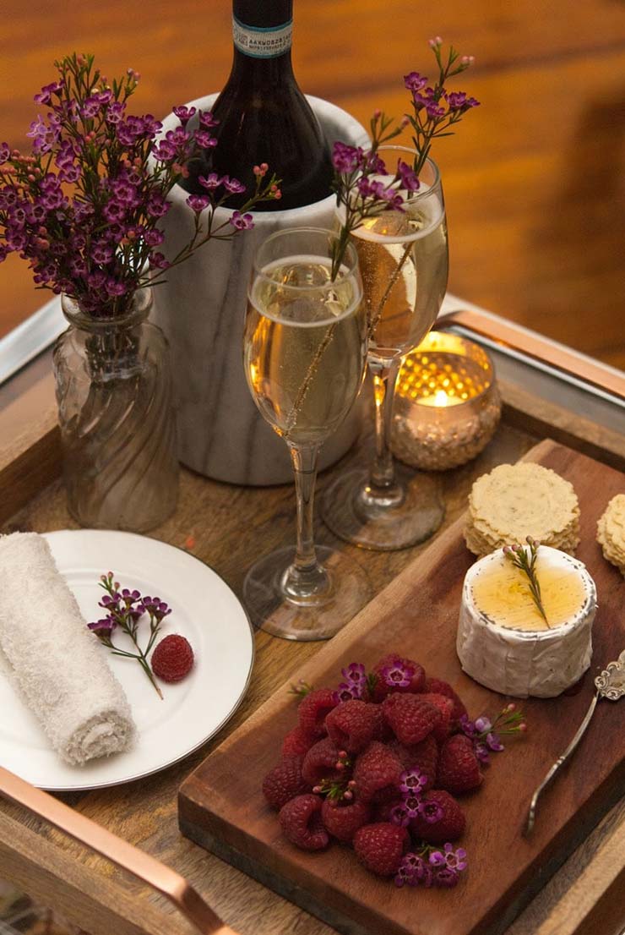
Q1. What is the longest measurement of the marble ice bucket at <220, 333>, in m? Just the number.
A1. 0.200

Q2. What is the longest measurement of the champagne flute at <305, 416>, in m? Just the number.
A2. 0.189

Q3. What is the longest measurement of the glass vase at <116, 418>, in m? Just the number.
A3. 0.111

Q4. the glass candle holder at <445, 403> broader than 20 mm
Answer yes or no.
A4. Yes.

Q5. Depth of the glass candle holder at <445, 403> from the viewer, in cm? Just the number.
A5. 120.9

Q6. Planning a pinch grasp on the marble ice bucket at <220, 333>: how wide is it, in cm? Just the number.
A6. 11.5

